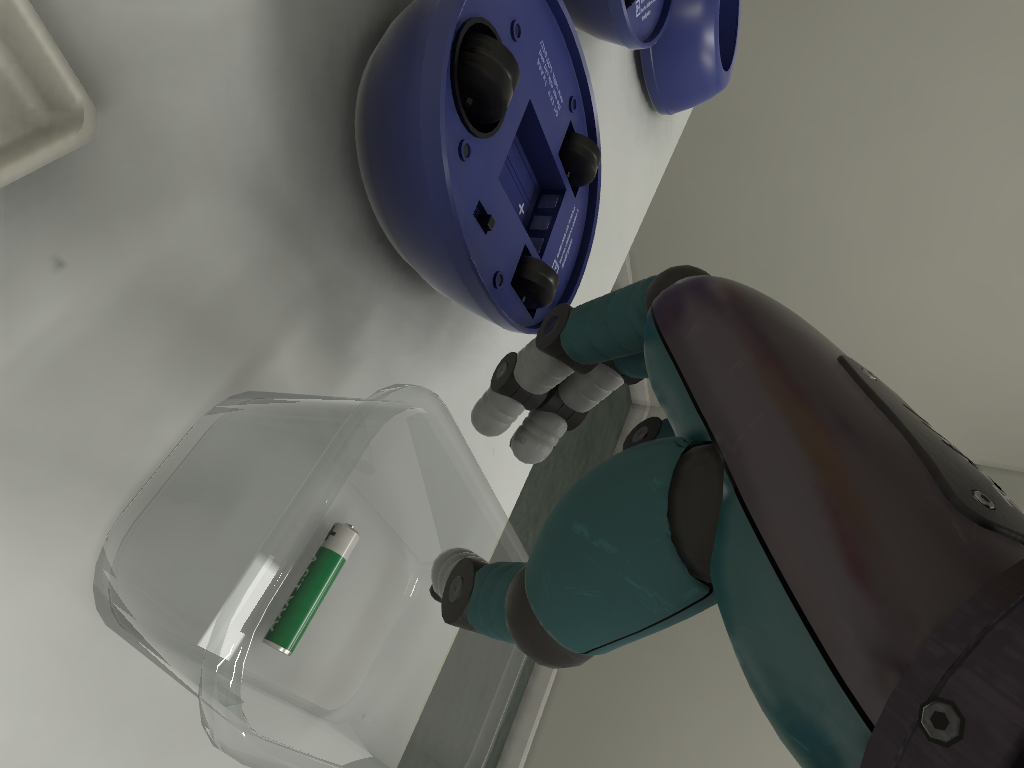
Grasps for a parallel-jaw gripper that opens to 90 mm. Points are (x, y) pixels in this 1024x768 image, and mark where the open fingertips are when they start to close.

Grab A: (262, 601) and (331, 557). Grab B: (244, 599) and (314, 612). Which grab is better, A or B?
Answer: B

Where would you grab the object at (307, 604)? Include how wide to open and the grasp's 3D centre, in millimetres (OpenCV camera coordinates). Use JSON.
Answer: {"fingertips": [[237, 692], [352, 481]], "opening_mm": 74, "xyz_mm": [-72, 66, 209]}

